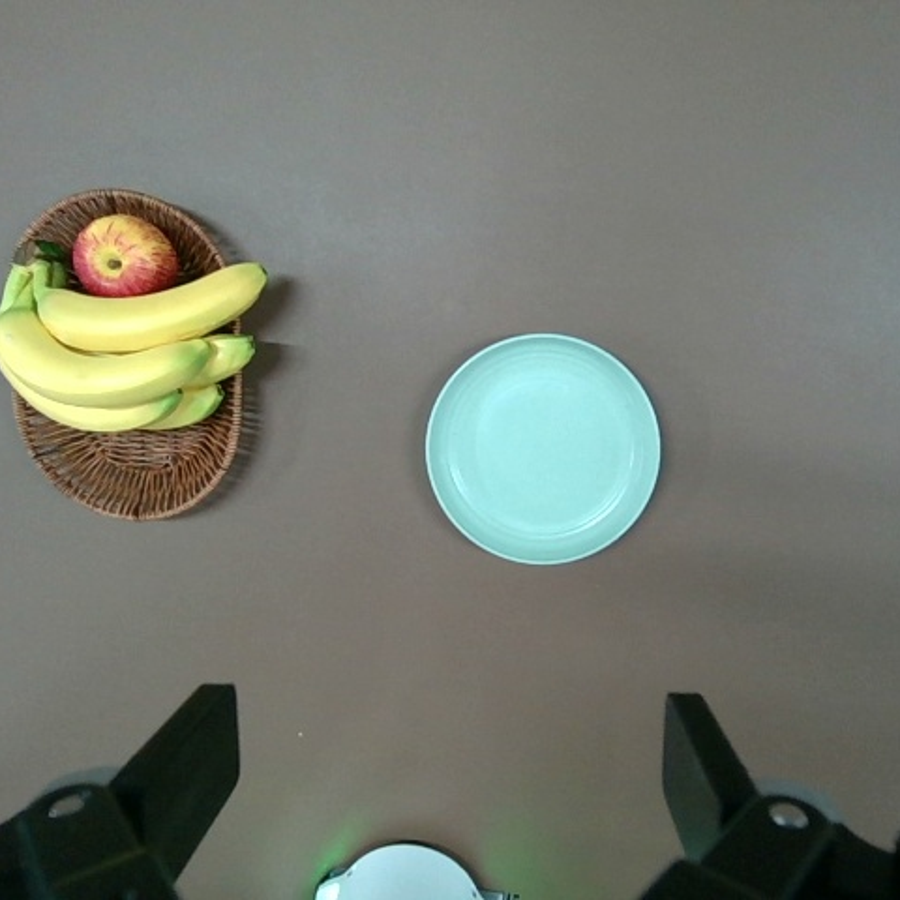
<question>Does the width of the mint-green plate exceed 40 cm?</question>
<answer>No</answer>
<question>Range to the brown wicker basket? Use cm.</question>
<answer>65.7 cm</answer>
<question>Report the point-to-point distance between the mint-green plate at pixel column 542, row 445 and the brown wicker basket at pixel column 135, row 477. Use cm.</question>
<answer>37.0 cm</answer>
<question>How far is the mint-green plate from me, looking through this camera? Use cm.</question>
<answer>63.8 cm</answer>
